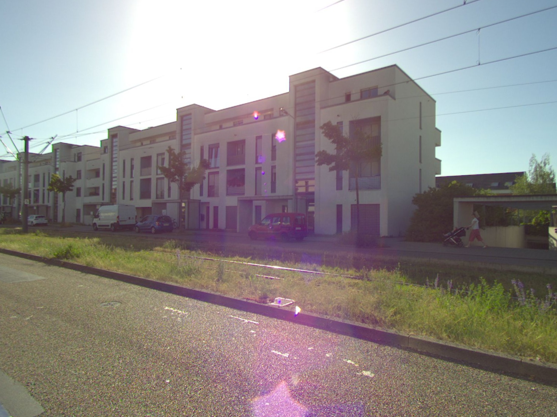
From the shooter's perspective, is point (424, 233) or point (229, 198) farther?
point (229, 198)

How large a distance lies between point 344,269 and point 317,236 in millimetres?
15480

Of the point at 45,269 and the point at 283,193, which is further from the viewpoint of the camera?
the point at 283,193

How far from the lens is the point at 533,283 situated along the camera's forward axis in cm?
814

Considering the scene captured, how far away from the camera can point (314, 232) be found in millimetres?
29136

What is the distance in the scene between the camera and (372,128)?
92.4 feet

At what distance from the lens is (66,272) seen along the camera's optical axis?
8676 millimetres

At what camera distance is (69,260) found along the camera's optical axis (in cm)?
1004

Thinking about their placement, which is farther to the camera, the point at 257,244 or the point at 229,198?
the point at 229,198

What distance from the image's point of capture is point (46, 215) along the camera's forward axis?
5754cm

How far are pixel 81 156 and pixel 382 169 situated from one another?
5102 centimetres

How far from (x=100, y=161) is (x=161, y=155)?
58.7 ft

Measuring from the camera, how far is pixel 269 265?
11225 millimetres

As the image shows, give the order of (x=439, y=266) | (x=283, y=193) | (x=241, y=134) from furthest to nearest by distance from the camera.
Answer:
(x=241, y=134) > (x=283, y=193) > (x=439, y=266)

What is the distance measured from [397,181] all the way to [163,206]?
79.1ft

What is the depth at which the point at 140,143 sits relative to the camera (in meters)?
49.4

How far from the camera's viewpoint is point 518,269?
35.0 ft

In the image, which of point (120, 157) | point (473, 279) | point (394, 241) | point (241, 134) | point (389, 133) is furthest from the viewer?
point (120, 157)

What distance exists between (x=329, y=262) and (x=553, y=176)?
49.5m

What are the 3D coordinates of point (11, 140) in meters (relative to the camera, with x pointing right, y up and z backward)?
(-19.14, 4.75, -25.40)

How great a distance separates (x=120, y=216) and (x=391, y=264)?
28368 millimetres

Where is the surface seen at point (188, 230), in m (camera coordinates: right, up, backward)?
(-8.50, -2.06, -34.10)

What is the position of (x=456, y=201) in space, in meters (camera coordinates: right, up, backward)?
(11.86, 0.48, -24.83)
